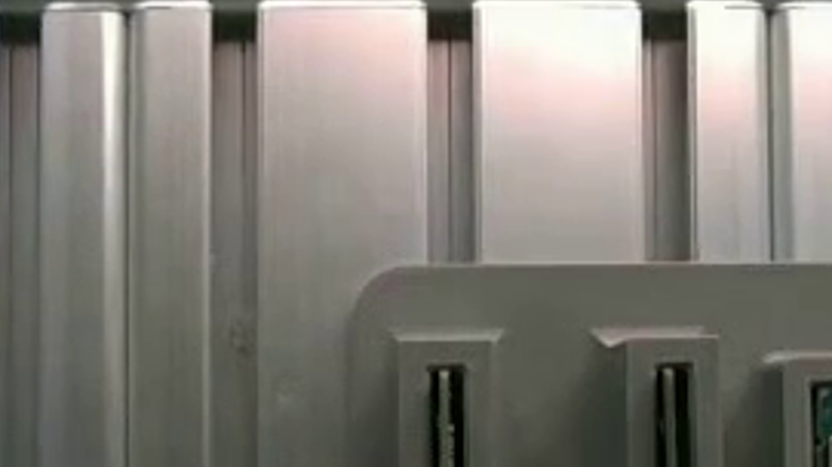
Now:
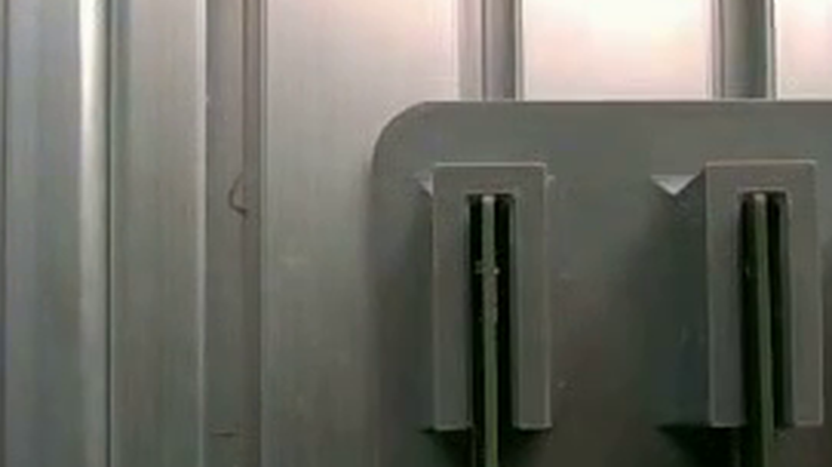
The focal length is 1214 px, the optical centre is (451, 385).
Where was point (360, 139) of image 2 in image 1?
[342, 295]
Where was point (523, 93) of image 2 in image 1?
[482, 250]
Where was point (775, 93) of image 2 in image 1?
[698, 248]
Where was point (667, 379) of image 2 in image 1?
out of view
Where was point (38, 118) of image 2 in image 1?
[67, 275]
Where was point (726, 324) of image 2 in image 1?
out of view
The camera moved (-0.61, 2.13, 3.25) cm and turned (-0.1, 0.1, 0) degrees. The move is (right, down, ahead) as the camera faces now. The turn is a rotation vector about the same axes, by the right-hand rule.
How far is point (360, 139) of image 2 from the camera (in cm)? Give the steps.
Match in image 1: (342, 295)
Lens distortion: small
Corrected for the turn = (342, 295) rotated by (0.1, -0.1, 0) degrees = (340, 293)
Disparity in y = 293 − 139 = 154 px
Pixels from centre = 293 − 385 = -92 px
Depth = (focal length × move down − pixels from centre × move ahead) / disparity = (1214 × 2.13 − (-92) × 3.25) / 154 = (2585.82 − (-299)) / 154 = 2884.82 / 154 = 18.7 cm
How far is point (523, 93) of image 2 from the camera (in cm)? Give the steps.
Match in image 1: (482, 250)
Lens distortion: small
Corrected for the turn = (482, 250) rotated by (0.1, -0.1, 0) degrees = (480, 248)
Disparity in y = 248 − 93 = 155 px
Pixels from centre = 248 − 385 = -137 px
Depth = (focal length × move down − pixels from centre × move ahead) / disparity = (1214 × 2.13 − (-137) × 3.25) / 155 = (2585.82 − (-445.25)) / 155 = 3031.07 / 155 = 19.6 cm
